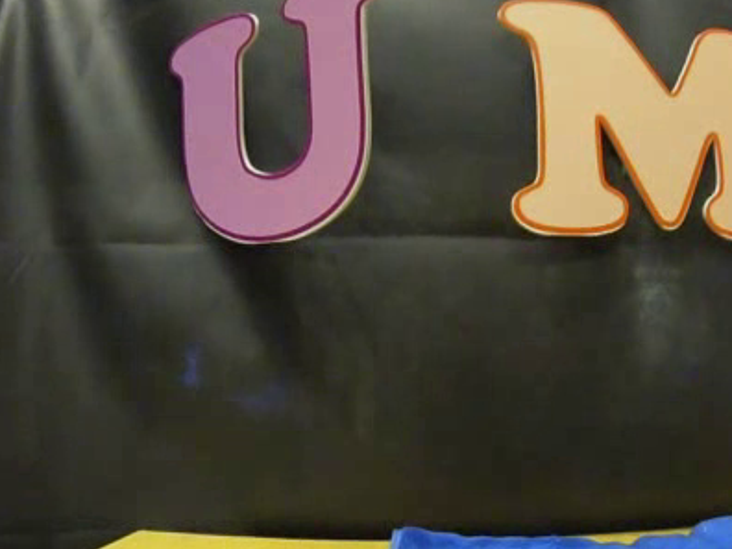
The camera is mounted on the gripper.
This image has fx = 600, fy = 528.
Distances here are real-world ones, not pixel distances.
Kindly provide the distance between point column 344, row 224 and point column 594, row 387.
30.2 cm or so.
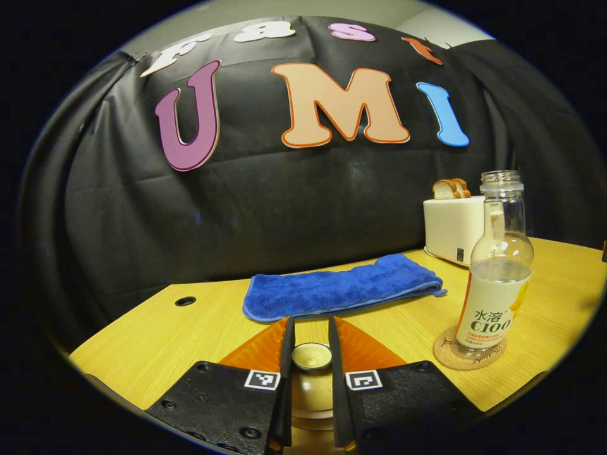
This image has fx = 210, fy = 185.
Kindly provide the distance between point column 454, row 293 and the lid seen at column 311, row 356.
29.2 cm or so.
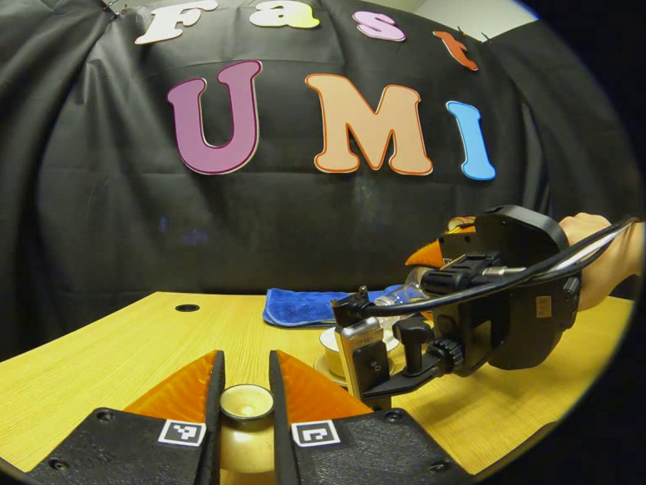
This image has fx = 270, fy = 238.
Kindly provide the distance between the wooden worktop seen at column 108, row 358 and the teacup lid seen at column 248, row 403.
28.0 cm or so.
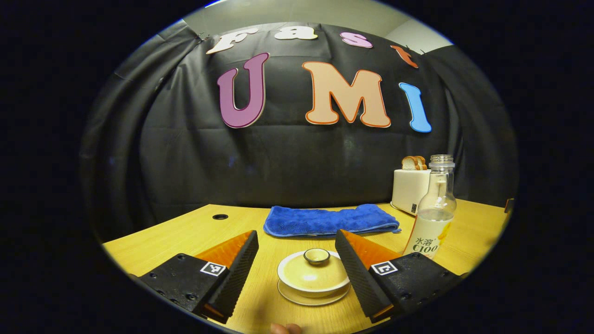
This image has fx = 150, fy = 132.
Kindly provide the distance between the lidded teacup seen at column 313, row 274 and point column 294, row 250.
15.7 cm or so.
